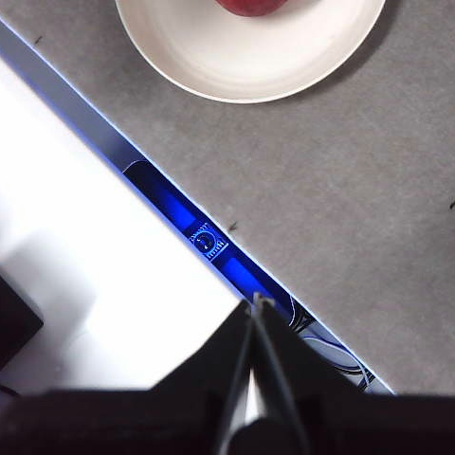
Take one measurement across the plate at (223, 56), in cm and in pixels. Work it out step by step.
True span ≈ 15.5 cm
Opposite edges: (139, 51), (353, 51)
Apparent span = 353 - 139 = 214 px
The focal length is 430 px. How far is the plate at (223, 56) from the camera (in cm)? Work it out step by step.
Depth = focal length · true span / apparent span = 430 · 15.5 / 214 = 31.1 cm
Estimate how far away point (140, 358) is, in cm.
33.2
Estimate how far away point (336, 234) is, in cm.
32.2
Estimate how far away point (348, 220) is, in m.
0.321
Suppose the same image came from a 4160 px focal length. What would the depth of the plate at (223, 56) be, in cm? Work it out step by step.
Depth = focal length · true span / apparent span = 4160 · 15.5 / 214 = 301.3 cm
